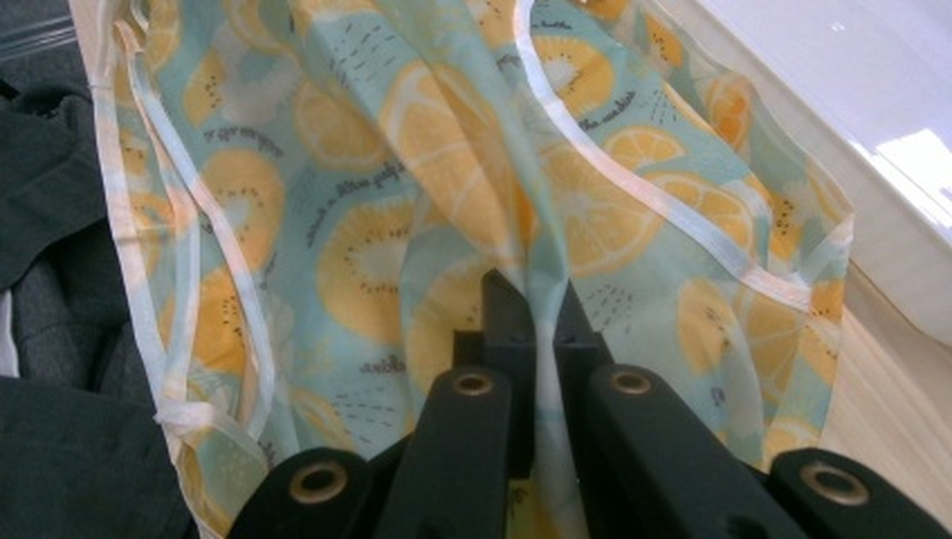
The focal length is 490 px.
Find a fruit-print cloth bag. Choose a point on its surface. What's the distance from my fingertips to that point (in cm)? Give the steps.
Where the fingertips would meet: at (513, 297), depth ~ 11.2 cm
Fruit-print cloth bag: at (362, 151), depth ~ 15.3 cm
Forward = object depth - fingertip depth = 15.3 - 11.2 = 4.1 cm
Right of the fingertips ~ -4.4 cm
Down from the fingertips ~ -4.3 cm
Total distance = sqrt(forward**2 + right**2 + down**2) = sqrt(4.1**2 + (-4.4)**2 + (-4.3)**2) = 7.4 cm
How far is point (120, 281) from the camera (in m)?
0.26
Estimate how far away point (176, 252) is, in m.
0.17
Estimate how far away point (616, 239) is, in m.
0.13
